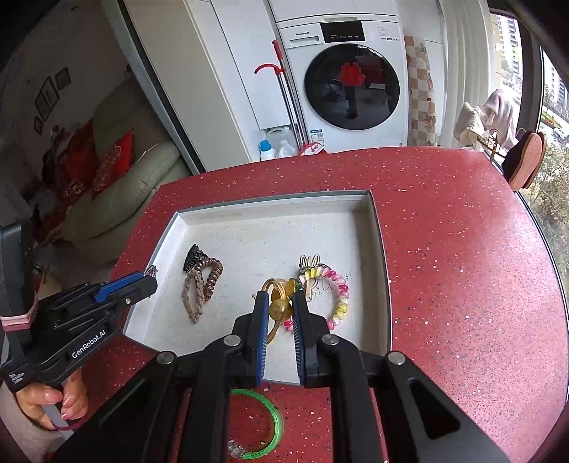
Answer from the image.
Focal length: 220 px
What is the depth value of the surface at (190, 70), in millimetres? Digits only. 628
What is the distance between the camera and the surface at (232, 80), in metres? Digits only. 0.821
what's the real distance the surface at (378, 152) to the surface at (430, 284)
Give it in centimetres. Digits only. 25.7
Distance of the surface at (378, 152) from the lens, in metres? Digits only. 0.340
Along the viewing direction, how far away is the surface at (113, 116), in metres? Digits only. 1.030
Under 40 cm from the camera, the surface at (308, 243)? Yes
